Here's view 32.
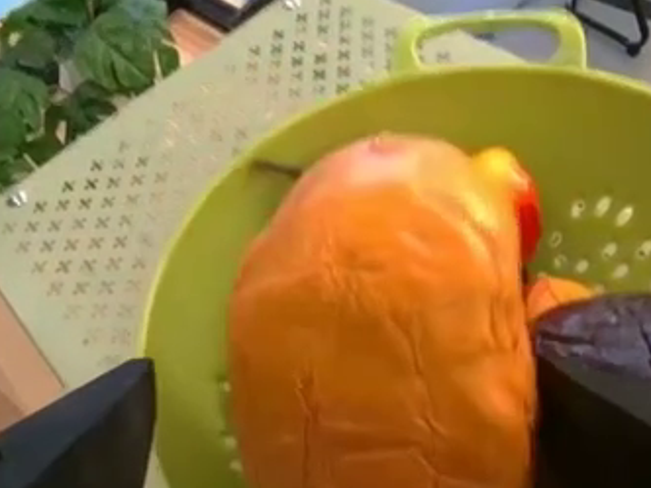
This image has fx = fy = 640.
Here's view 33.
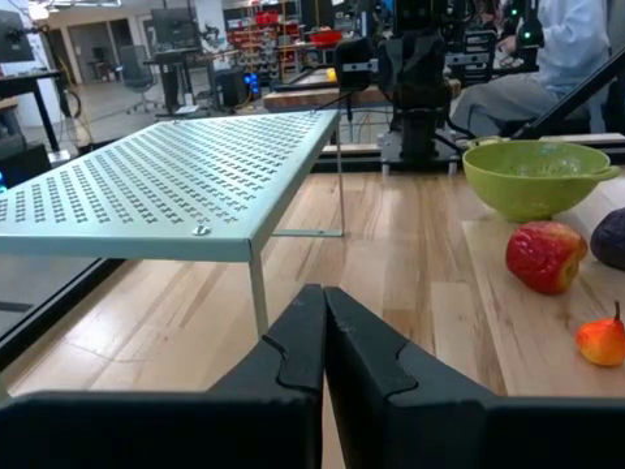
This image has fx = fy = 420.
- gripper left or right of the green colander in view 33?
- left
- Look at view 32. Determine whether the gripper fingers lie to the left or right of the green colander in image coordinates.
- right
